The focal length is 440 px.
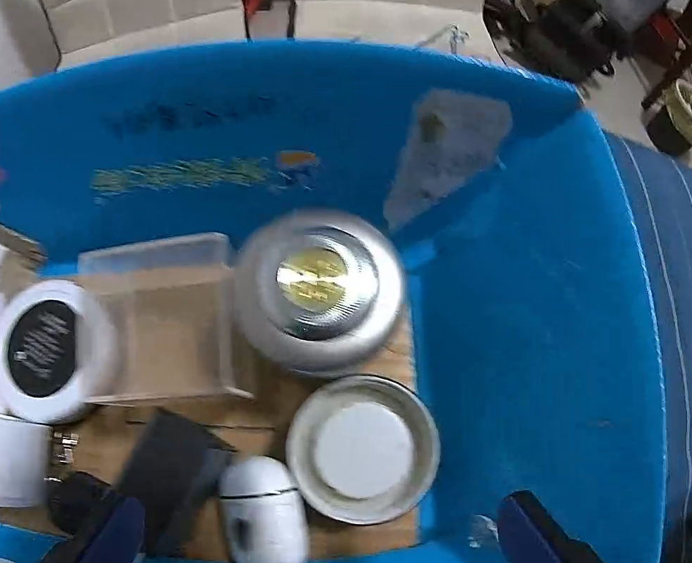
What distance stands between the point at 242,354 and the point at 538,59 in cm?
160.3

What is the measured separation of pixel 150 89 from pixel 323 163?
79mm

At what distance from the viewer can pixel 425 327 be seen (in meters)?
0.21

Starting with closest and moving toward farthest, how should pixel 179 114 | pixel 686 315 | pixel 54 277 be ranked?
pixel 179 114
pixel 54 277
pixel 686 315

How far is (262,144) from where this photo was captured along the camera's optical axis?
17.5 centimetres

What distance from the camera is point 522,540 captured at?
0.09 meters

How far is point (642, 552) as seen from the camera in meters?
0.10

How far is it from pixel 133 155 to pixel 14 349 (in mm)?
113

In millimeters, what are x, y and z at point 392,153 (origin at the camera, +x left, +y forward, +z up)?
(-20, 180, 55)

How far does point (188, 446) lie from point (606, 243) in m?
0.17

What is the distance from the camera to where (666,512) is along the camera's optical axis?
0.665 ft

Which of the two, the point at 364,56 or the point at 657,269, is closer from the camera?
the point at 364,56

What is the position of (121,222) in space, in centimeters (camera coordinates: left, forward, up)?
(11.2, 19.8, 3.4)

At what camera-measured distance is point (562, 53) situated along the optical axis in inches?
48.43

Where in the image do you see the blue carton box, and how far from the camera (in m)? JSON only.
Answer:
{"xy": [528, 282], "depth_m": 0.167}

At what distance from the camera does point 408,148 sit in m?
0.18

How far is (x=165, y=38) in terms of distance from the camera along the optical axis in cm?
71.2

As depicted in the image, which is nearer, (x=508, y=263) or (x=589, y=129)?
(x=589, y=129)
